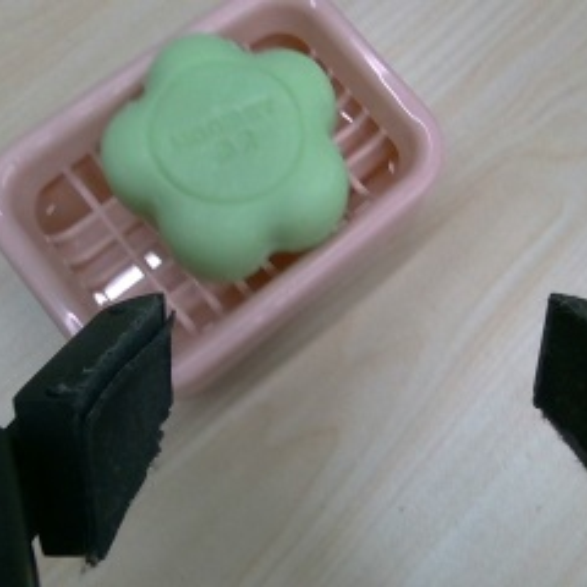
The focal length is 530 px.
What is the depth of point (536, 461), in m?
0.174
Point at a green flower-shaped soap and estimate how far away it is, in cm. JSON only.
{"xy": [223, 165], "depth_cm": 13.0}
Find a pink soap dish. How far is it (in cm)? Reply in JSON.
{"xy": [86, 253], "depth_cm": 15.9}
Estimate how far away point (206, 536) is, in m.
0.163
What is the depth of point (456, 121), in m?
0.194
